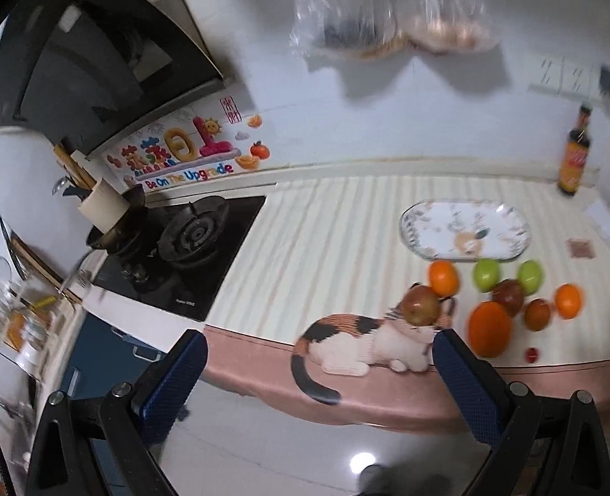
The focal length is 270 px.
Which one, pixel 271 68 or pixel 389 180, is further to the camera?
pixel 389 180

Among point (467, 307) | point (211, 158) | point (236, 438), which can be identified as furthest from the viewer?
point (236, 438)

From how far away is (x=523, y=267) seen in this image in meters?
0.334

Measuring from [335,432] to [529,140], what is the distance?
116.9 cm

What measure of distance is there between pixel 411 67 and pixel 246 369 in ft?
2.091

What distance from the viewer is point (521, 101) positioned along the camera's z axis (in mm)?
379

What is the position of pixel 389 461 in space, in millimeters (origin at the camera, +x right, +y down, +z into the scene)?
(302, 809, 772)

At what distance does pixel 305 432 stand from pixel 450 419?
35.11 inches

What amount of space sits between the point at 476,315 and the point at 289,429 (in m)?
0.999

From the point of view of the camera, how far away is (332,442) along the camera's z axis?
0.891m

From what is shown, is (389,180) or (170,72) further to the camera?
(389,180)

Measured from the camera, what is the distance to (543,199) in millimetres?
449

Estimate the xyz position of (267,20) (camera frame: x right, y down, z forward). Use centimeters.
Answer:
(-8.6, -46.1, 41.3)

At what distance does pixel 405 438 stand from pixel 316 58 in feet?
4.022

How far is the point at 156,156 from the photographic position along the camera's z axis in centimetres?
81.2

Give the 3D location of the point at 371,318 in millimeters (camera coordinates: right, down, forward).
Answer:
(106, 113, 423)

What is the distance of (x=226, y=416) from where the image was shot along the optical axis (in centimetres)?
108.9

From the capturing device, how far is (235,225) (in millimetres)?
690

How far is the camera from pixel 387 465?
2.498 ft

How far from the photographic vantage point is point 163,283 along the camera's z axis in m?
0.638

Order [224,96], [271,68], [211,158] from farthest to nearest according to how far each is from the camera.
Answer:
[211,158] > [224,96] > [271,68]

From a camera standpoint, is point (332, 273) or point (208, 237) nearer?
point (332, 273)

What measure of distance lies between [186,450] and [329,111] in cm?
153.9
